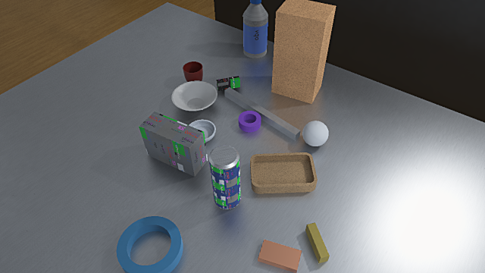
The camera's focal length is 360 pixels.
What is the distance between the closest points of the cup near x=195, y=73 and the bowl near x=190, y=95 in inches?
0.4
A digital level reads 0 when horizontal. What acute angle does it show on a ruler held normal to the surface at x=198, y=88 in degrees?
49
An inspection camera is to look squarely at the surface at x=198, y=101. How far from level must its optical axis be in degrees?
89
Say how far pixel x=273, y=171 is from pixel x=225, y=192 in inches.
5.6
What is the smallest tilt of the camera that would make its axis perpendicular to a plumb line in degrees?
47
